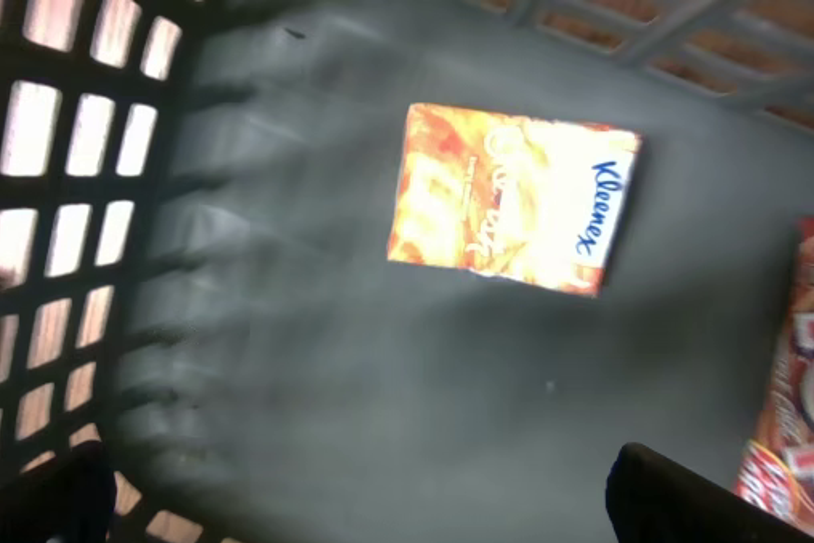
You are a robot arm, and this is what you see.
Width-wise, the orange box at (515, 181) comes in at 6.9 cm.
